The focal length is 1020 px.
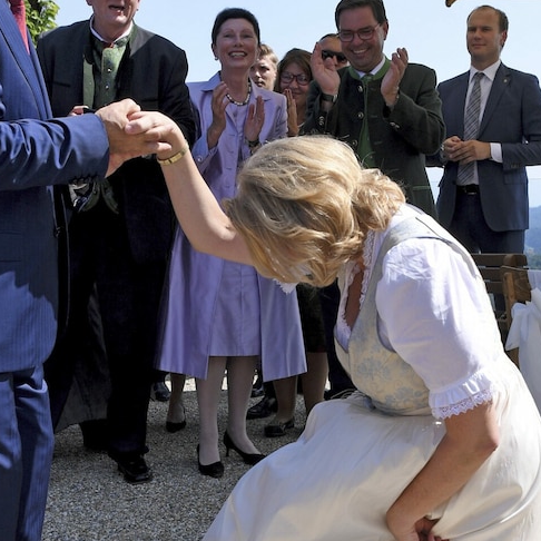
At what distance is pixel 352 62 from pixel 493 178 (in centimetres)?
114

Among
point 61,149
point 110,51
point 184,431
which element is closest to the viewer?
point 61,149

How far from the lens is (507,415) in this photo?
97.4 inches

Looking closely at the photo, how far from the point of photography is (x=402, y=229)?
2.43 metres

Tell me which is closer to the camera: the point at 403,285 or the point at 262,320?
the point at 403,285

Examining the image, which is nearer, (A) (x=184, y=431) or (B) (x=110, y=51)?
(B) (x=110, y=51)

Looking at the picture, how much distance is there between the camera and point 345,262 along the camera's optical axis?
2.49 metres

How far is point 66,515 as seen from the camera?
4323 millimetres

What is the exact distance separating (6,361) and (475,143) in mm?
3971

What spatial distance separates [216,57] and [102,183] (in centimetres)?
101

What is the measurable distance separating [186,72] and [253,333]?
4.30 feet

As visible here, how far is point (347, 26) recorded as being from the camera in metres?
5.26

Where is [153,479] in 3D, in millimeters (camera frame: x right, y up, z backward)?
(-563, -1001, -4884)

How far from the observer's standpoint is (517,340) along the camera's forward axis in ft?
14.6

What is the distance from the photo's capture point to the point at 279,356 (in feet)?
16.7

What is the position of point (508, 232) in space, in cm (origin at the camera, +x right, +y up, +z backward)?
(138, 22, -593)

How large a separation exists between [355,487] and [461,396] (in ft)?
1.22

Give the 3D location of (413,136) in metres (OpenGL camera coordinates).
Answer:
(0.72, 0.68, -5.14)

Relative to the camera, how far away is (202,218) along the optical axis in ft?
9.05

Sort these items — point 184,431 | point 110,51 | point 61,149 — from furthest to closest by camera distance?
point 184,431, point 110,51, point 61,149

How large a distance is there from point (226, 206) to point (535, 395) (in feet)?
7.86

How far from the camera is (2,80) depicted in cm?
237
